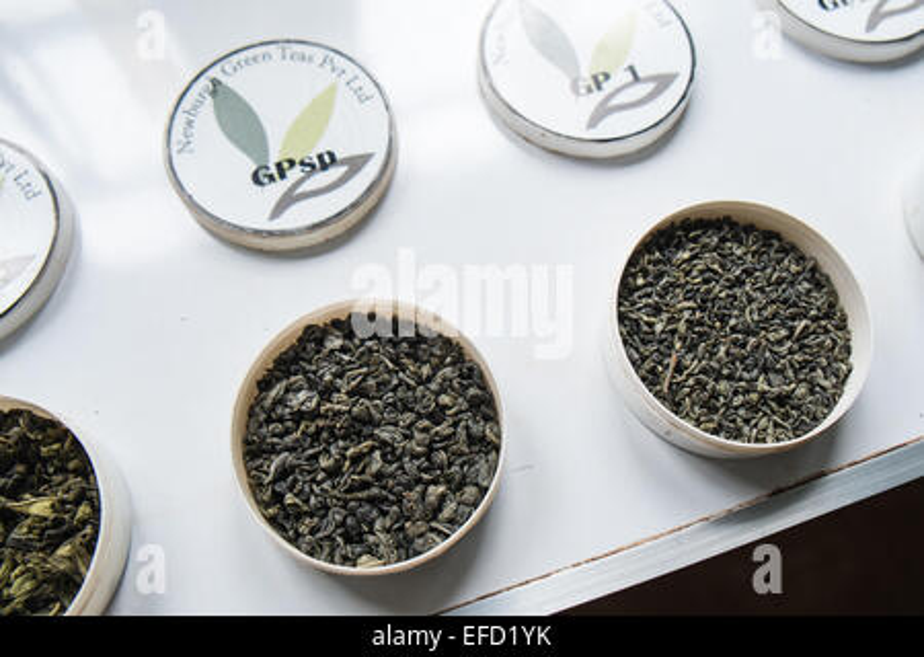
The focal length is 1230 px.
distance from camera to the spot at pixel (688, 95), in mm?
About 440 mm.
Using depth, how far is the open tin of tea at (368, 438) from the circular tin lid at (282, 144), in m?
About 0.108 m.
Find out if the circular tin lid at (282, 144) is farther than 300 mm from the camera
Yes.
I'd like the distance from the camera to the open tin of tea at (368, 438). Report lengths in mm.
About 397 mm.
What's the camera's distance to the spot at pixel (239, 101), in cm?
About 43.2 cm.
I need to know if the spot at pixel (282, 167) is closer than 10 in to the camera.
No.
